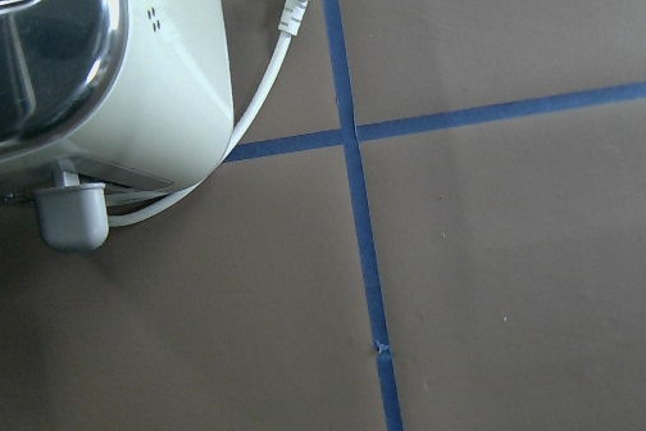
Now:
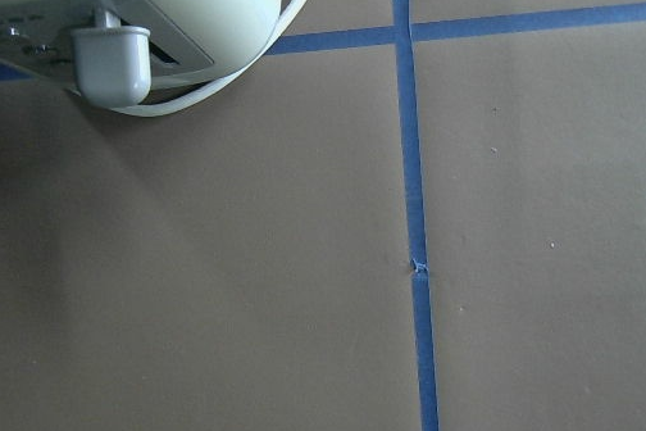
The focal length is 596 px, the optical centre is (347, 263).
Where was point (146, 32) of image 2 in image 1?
[102, 185]
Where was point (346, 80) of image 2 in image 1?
[301, 180]
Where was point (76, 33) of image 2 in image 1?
[38, 193]
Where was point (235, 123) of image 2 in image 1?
[200, 227]
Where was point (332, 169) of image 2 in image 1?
[294, 263]
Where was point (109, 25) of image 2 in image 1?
[67, 183]
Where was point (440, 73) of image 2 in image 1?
[387, 168]
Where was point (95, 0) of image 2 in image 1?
[54, 163]
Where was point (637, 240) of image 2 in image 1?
[584, 310]
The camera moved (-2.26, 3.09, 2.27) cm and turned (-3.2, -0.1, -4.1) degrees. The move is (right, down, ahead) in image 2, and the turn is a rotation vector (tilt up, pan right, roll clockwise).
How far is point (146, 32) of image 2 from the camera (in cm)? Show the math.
Same point in image 1: (102, 185)
Lens distortion: small
With the camera's turn undone = (102, 185) rotated by (3.2, 0.1, 4.1) degrees = (108, 133)
Parallax in y = 133 - 32 = 101 px
Pixels from centre = 133 - 263 = -130 px
Depth = (focal length · move down - pixels from centre · move ahead) / parallax = (596 · 3.09 - (-130) · 2.27) / 101 = (1841.64 - (-295.1)) / 101 = 2136.74 / 101 = 21.2 cm
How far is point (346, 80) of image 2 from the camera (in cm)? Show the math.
Same point in image 1: (301, 180)
Lens distortion: small
With the camera's turn undone = (301, 180) rotated by (3.2, 0.1, 4.1) degrees = (309, 143)
Parallax in y = 143 - 80 = 63 px
Pixels from centre = 143 - 263 = -120 px
Depth = (focal length · move down - pixels from centre · move ahead) / parallax = (596 · 3.09 - (-120) · 2.27) / 63 = (1841.64 - (-272.4)) / 63 = 2114.04 / 63 = 33.6 cm
